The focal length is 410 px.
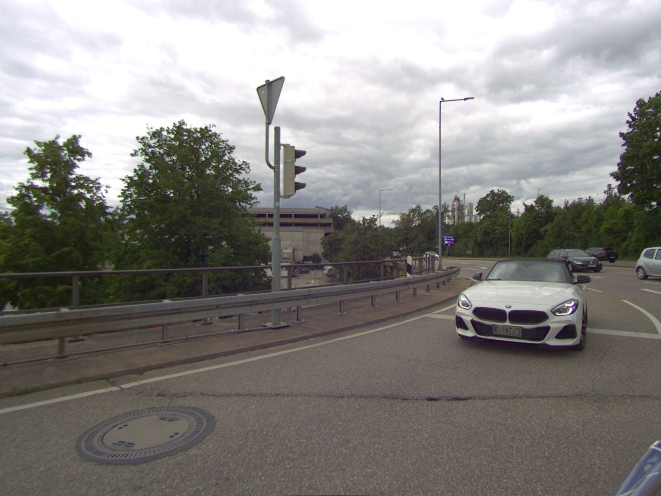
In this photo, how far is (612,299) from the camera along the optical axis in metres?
11.5

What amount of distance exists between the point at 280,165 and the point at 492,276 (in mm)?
4625

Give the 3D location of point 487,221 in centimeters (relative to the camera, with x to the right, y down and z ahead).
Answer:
(3022, -488, 7854)

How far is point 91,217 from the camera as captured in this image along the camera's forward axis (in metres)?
22.6

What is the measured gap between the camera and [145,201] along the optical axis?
63.0ft

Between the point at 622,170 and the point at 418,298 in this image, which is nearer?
the point at 418,298

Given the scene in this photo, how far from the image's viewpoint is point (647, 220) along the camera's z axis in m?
40.8

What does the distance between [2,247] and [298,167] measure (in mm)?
19435

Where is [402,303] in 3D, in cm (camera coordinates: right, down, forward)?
(182, 135, 1039)

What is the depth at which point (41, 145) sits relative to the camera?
2263 centimetres

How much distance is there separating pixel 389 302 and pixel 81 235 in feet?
62.4

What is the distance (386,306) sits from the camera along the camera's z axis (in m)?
9.97

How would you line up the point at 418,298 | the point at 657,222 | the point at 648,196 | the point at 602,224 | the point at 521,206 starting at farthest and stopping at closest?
the point at 521,206
the point at 602,224
the point at 657,222
the point at 648,196
the point at 418,298

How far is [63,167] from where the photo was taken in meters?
22.7

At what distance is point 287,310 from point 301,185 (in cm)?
282

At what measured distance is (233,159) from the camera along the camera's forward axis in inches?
887

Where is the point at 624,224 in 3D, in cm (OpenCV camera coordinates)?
(3277, -256, 4537)

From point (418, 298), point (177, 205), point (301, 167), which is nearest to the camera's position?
point (301, 167)

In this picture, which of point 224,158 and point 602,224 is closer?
point 224,158

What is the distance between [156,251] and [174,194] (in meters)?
2.86

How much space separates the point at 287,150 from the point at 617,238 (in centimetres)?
5021

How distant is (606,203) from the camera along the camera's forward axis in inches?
2028

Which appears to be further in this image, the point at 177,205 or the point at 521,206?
the point at 521,206
